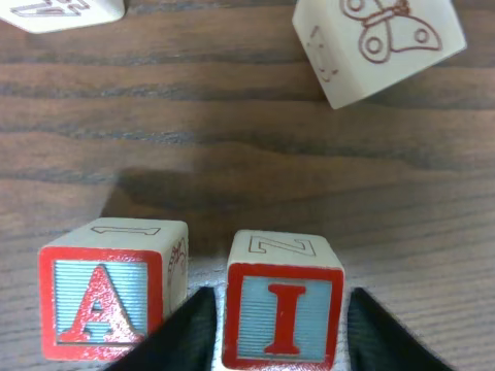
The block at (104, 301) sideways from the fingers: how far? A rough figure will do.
0.04 m to the left
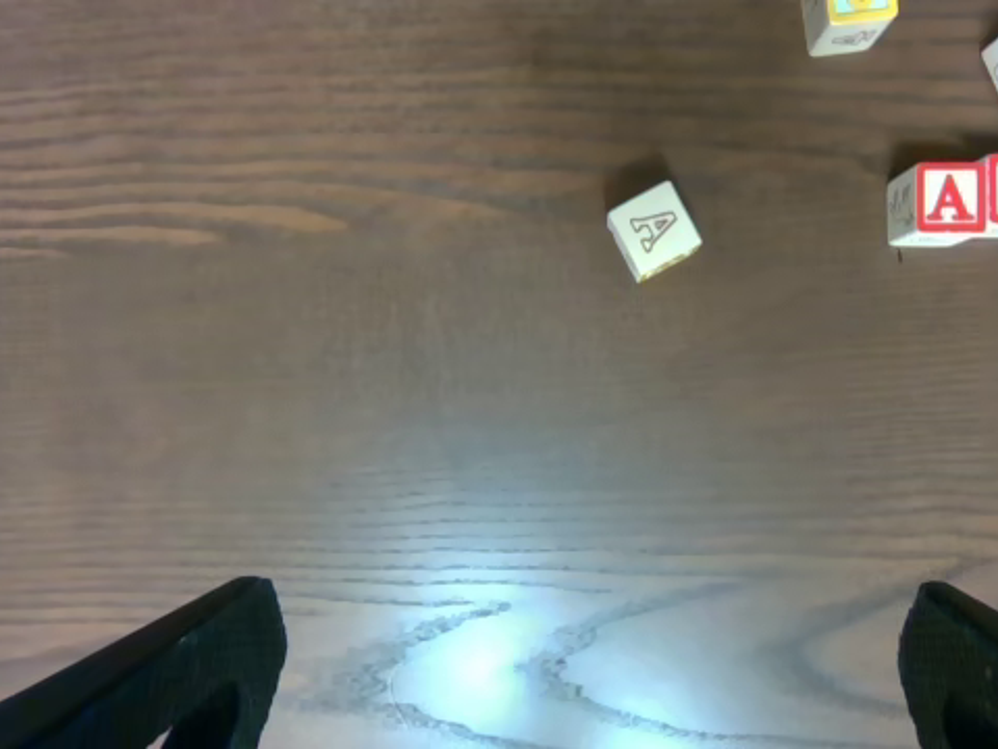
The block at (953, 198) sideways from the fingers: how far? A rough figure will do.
0.15 m to the right
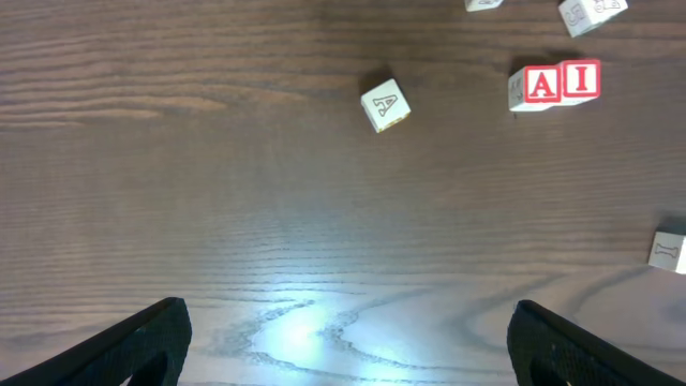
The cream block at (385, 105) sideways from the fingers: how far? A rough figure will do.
0.03 m to the right
